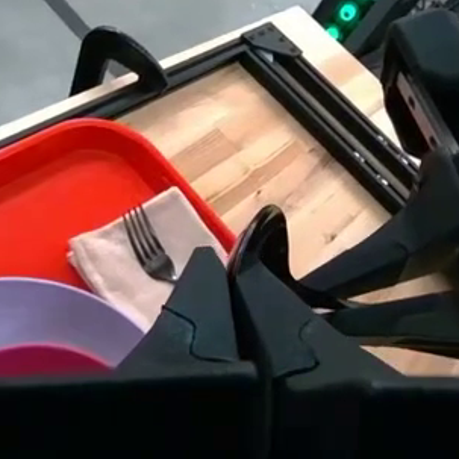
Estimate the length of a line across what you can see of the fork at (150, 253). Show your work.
Actual size ≈ 6.5 cm
Endpoints: (129, 213), (165, 281)
Size in pixels = √((165 − 129)² + (281 − 213)²) = 77 px
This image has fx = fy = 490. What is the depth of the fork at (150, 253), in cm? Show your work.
Depth = focal length × actual size / size in pixels = 490 × 6.5 / 77 = 41.4 cm
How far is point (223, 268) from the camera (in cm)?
9.6
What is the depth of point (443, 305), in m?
0.158
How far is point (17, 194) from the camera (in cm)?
40.8
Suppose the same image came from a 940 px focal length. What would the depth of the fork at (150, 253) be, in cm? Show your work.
Depth = focal length × actual size / size in pixels = 940 × 6.5 / 77 = 79.4 cm
